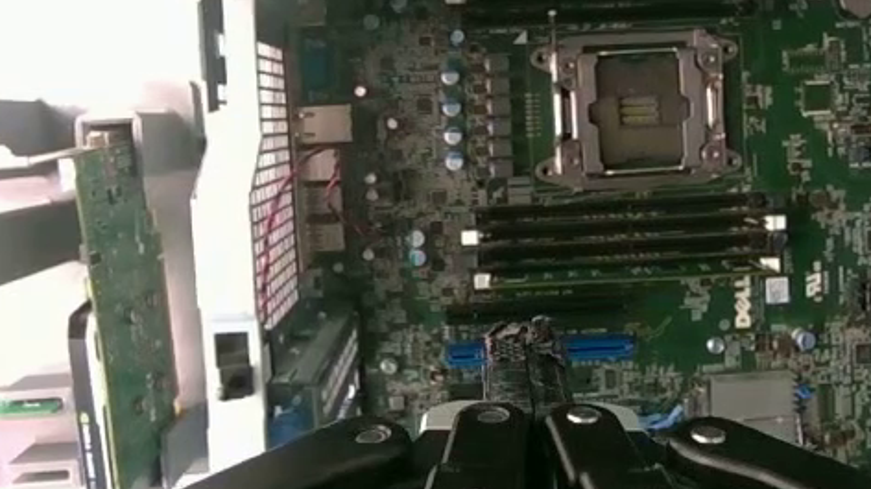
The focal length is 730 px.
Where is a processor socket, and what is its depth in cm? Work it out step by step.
Position in the image: (637, 96)
Endpoints: (554, 112), (722, 106)
Size in pixels = √((722 - 554)² + (112 - 106)²) = 168 px
True size ≈ 8.3 cm
Distance = focal length · true size / size in pixels = 730 · 8.3 / 168 = 36.1 cm
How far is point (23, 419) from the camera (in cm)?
37.0
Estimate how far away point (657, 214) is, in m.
0.36
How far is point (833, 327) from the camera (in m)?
0.37
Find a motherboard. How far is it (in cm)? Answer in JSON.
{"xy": [630, 133], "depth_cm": 35.8}
